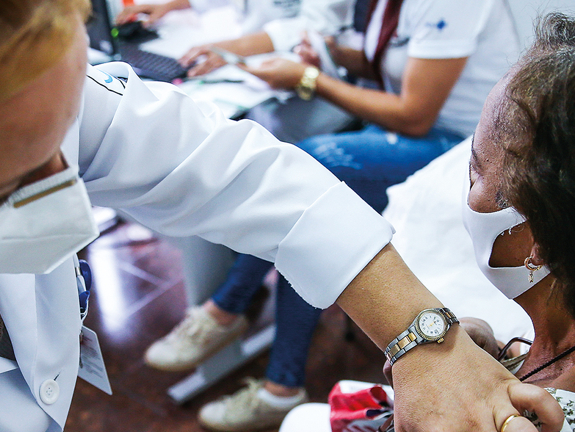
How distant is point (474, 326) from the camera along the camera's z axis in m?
1.06

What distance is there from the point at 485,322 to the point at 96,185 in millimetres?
644

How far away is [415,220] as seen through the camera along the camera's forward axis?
166cm

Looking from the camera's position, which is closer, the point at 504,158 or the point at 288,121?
the point at 504,158

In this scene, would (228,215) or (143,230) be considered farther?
(143,230)

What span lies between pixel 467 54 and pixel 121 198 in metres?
1.33

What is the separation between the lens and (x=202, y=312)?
7.11 feet

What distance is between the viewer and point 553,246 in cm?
82

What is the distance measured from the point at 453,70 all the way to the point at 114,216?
5.43 ft

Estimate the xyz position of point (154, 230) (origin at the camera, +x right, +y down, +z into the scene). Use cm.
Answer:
(-21, 2, 107)

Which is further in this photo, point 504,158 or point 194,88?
point 194,88

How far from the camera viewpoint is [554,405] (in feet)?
2.44

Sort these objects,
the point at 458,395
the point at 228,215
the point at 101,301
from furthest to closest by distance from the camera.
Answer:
the point at 101,301 > the point at 228,215 > the point at 458,395

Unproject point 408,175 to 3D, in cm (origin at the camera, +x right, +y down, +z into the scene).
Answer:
(34, -11, 201)

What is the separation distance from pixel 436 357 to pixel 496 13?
4.85 ft

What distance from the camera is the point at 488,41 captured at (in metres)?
2.05

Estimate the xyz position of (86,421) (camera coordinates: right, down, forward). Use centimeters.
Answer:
(-63, 65, 207)

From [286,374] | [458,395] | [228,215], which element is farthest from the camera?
[286,374]

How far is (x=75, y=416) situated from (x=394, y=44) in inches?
60.0

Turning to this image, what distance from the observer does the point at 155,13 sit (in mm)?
2827

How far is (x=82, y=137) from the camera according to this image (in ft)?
2.93

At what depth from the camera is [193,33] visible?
2.82 metres

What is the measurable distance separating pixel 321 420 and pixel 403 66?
1205mm
